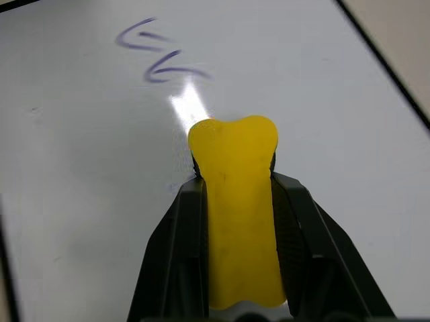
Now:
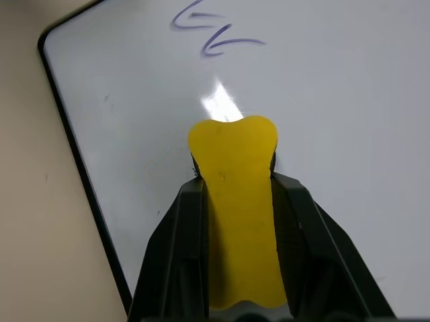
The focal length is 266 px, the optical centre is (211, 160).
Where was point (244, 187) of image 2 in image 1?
moved
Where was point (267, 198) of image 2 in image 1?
moved
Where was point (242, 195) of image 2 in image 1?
moved
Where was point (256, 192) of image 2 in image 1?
moved
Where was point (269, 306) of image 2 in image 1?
on the gripper
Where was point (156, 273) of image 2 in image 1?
on the gripper
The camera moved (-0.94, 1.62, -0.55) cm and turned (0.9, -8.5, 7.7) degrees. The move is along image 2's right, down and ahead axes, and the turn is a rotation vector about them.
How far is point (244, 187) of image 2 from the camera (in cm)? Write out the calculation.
In image 1: it moved, so can't triangulate
Estimated depth: about 9.2 cm
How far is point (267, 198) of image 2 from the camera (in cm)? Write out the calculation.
In image 1: it moved, so can't triangulate
Estimated depth: about 9.1 cm
